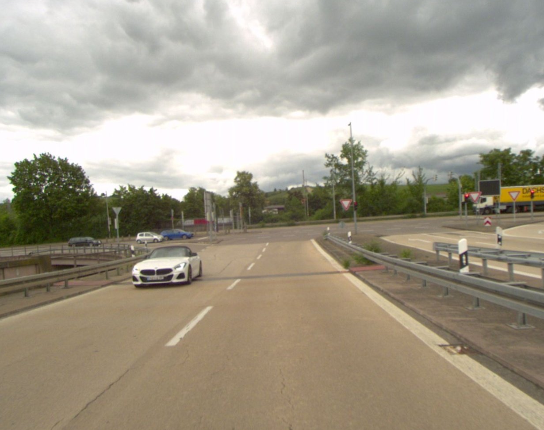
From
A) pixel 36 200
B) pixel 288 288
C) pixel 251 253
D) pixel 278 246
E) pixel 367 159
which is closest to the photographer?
pixel 288 288

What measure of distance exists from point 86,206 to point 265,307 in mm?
70257

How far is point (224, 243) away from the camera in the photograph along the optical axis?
135 feet

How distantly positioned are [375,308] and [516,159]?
69617 mm

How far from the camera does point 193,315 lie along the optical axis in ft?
28.2

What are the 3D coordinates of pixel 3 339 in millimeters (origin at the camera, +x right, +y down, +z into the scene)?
(-4874, 2256, 7075)

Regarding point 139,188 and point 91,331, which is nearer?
point 91,331

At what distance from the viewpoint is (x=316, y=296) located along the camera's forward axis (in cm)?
988

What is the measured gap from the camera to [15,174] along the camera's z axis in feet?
230

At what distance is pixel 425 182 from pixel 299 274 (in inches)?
2380

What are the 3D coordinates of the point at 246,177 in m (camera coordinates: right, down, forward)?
(-4.57, -6.49, 71.11)

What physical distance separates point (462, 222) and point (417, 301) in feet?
141

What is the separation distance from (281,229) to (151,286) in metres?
44.0

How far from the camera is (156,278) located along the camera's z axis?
1243 centimetres

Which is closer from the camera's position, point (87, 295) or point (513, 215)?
point (87, 295)

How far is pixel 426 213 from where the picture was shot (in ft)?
218

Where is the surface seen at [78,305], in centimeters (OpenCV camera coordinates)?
(-521, 245, 1059)

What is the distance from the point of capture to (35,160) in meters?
71.4

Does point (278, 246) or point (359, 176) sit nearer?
point (278, 246)

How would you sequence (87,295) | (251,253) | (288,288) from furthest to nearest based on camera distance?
(251,253)
(87,295)
(288,288)

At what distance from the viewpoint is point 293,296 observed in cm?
1004

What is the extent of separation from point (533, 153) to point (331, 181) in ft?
104

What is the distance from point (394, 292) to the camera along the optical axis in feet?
30.8
